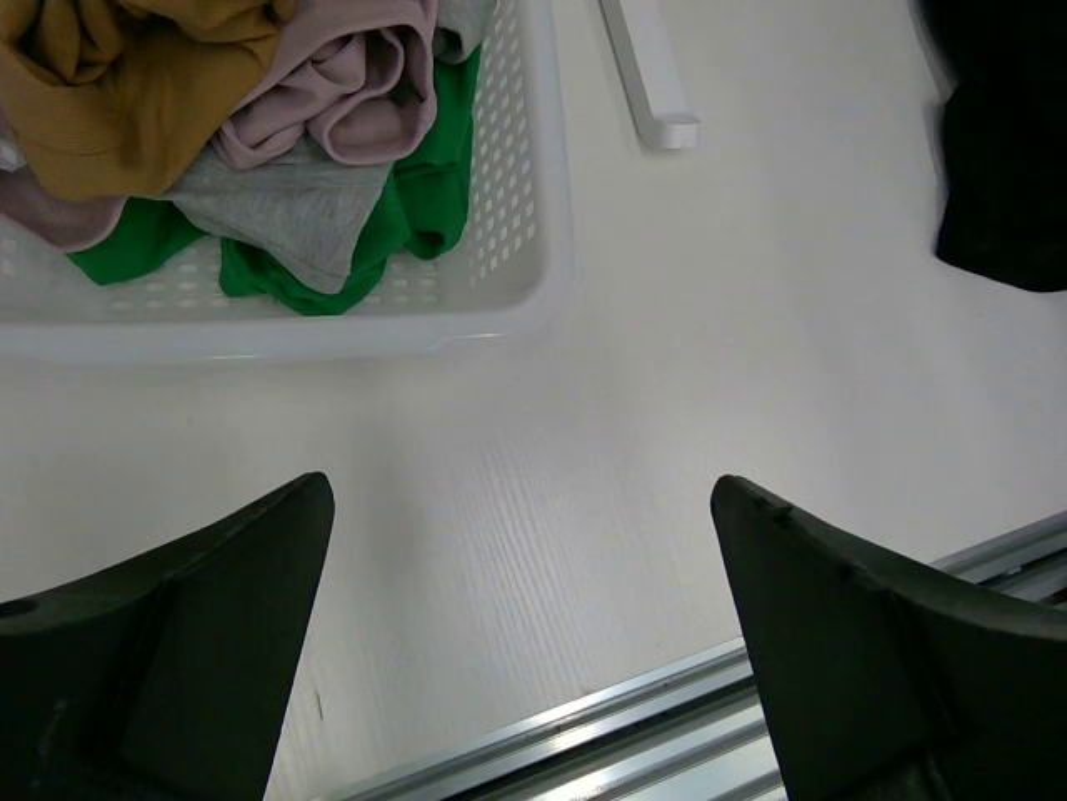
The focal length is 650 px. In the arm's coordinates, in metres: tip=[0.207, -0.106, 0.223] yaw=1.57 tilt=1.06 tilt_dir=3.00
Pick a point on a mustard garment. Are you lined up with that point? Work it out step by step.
Mustard garment: pixel (117, 87)
Going straight down, the gripper lands at: (433, 509)
Error right in the image: about -0.141 m
Error up in the image: about 0.160 m
Image right, in the arm's axes = (cos(yaw), sin(yaw)) = (cos(1.57), sin(1.57)) = (0.001, 1.000)
Image up, in the arm's axes = (-sin(yaw), cos(yaw)) = (-1.000, 0.001)
Move = error right * image right + error up * image up = -0.141 * (0.001, 1.000) + 0.160 * (-1.000, 0.001) = (-0.160, -0.141) m
Target = tip + move = (0.207, -0.106) + (-0.160, -0.141) = (0.047, -0.247) m
Distance to move = sqrt((-0.160)^2 + (-0.141)^2) = 0.213 m
Lined up (within 0.02 m)? 0.213 >= 0.02, so no
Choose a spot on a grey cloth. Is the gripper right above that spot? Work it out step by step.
Grey cloth: pixel (302, 207)
Going straight down, the gripper lands at: (433, 509)
Error right in the image: about -0.071 m
Error up in the image: about 0.129 m
Image right, in the arm's axes = (cos(yaw), sin(yaw)) = (cos(1.57), sin(1.57)) = (0.001, 1.000)
Image up, in the arm's axes = (-sin(yaw), cos(yaw)) = (-1.000, 0.001)
Move = error right * image right + error up * image up = -0.071 * (0.001, 1.000) + 0.129 * (-1.000, 0.001) = (-0.129, -0.071) m
Target = tip + move = (0.207, -0.106) + (-0.129, -0.071) = (0.078, -0.177) m
Distance to move = sqrt((-0.129)^2 + (-0.071)^2) = 0.147 m
Lined up (within 0.02 m)? 0.147 >= 0.02, so no
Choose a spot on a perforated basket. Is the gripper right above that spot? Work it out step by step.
Perforated basket: pixel (502, 282)
Going straight down, the gripper lands at: (433, 509)
Error right in the image: about 0.022 m
Error up in the image: about 0.107 m
Image right, in the arm's axes = (cos(yaw), sin(yaw)) = (cos(1.57), sin(1.57)) = (0.001, 1.000)
Image up, in the arm's axes = (-sin(yaw), cos(yaw)) = (-1.000, 0.001)
Move = error right * image right + error up * image up = 0.022 * (0.001, 1.000) + 0.107 * (-1.000, 0.001) = (-0.107, 0.022) m
Target = tip + move = (0.207, -0.106) + (-0.107, 0.022) = (0.100, -0.084) m
Distance to move = sqrt((-0.107)^2 + 0.022^2) = 0.109 m
Lined up (within 0.02 m)? 0.109 >= 0.02, so no
